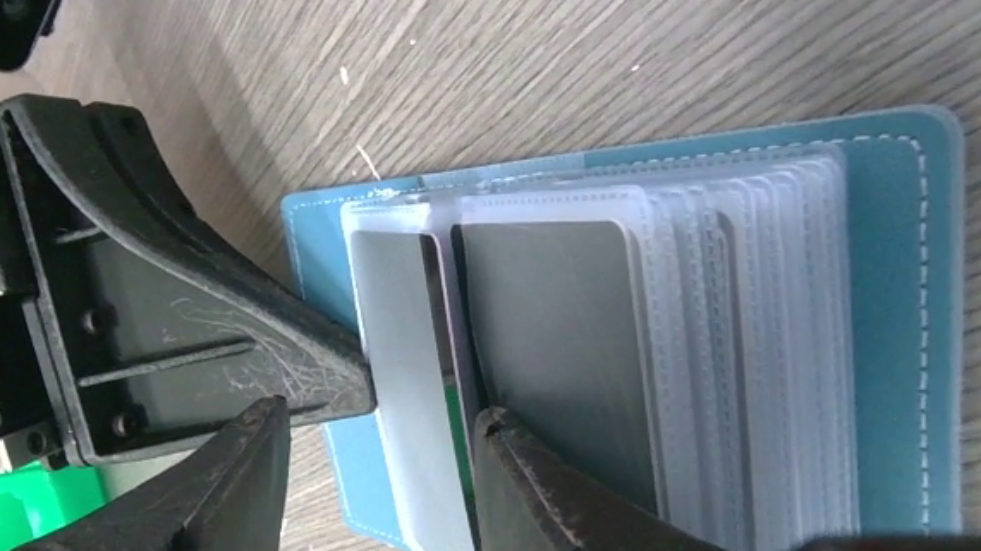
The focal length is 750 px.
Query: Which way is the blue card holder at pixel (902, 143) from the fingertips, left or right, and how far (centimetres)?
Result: Right: 7.3 cm
